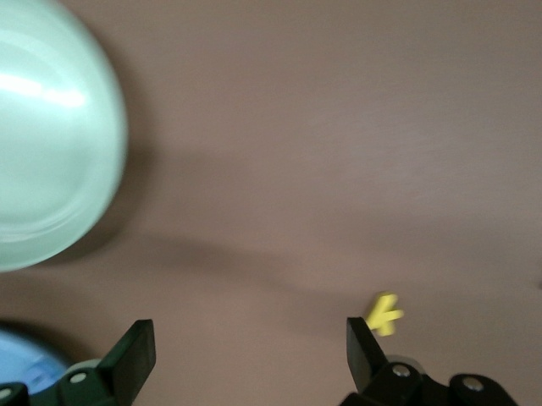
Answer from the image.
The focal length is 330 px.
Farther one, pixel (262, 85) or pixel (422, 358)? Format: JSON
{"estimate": "pixel (422, 358)"}

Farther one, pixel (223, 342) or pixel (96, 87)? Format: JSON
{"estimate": "pixel (223, 342)"}

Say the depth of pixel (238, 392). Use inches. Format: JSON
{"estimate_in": 11.6}

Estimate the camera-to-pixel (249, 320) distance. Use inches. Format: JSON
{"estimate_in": 11.1}

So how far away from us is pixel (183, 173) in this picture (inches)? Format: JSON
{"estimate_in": 10.3}

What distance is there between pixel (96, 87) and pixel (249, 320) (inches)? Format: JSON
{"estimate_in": 8.8}

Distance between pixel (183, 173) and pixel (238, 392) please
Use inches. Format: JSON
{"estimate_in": 7.9}

